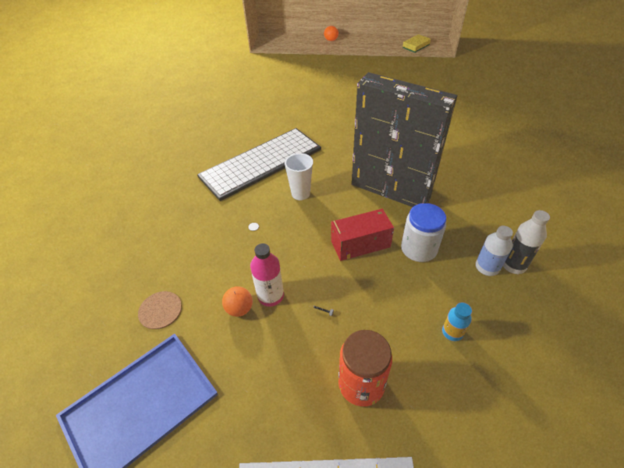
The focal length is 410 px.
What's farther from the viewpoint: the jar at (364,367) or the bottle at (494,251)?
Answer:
bottle
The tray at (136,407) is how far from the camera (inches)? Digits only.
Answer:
30.6
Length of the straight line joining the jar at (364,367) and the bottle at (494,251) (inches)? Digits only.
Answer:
16.6
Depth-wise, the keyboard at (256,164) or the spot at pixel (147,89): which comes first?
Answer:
keyboard at (256,164)
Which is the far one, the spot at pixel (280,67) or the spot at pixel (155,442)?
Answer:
spot at pixel (280,67)
